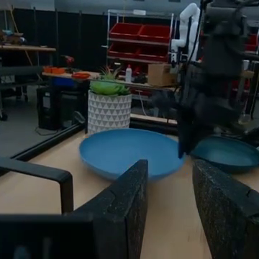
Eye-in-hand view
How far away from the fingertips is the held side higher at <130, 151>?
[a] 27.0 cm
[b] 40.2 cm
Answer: b
